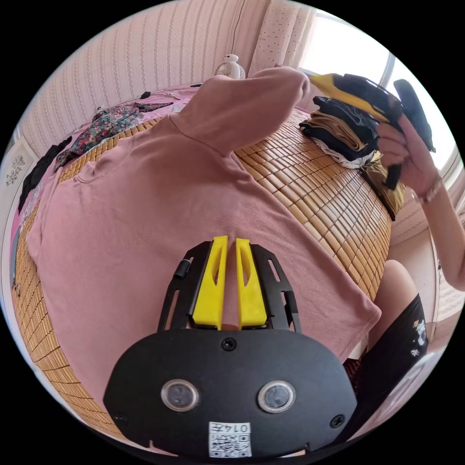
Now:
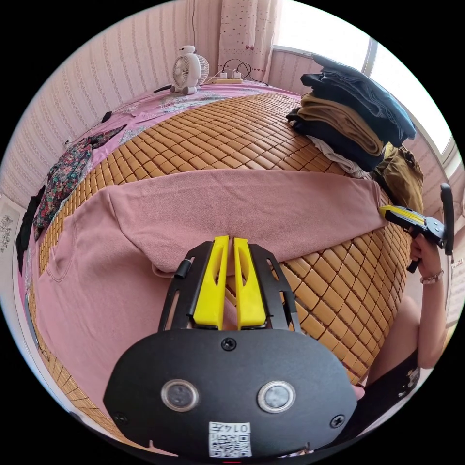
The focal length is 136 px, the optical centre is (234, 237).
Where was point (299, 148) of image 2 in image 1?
[305, 142]
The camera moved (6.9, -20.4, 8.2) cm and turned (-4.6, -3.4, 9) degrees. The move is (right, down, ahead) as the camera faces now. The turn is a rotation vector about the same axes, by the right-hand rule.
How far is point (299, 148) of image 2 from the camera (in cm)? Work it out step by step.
Match in image 1: (305, 142)
Lens distortion: too large to triangulate
Estimated depth ≈ 25.7 cm
